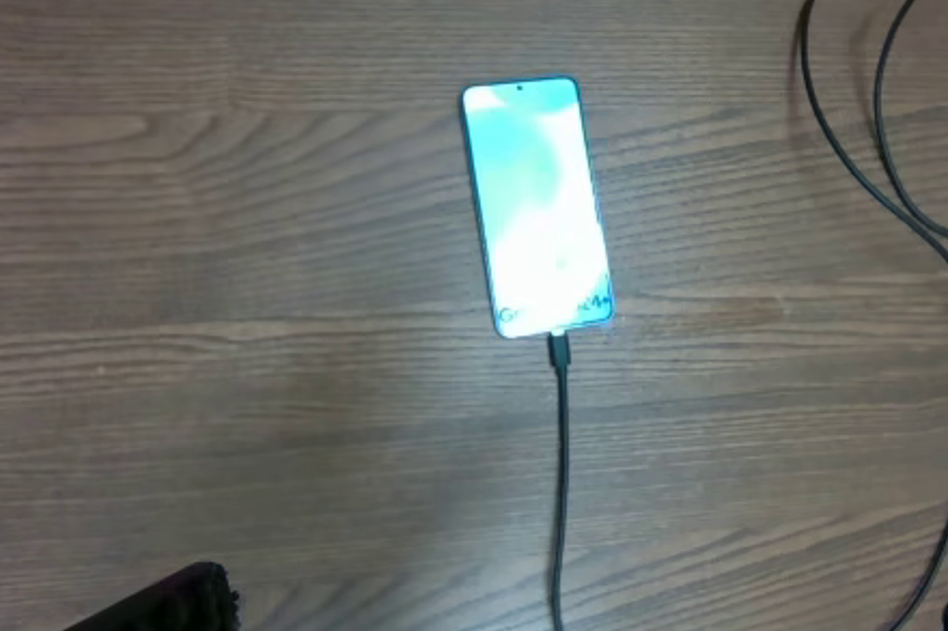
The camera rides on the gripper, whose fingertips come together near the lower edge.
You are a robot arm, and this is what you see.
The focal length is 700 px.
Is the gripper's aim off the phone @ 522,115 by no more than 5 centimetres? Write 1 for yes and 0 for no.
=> 1
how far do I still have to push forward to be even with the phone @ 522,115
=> About 0.388 metres.
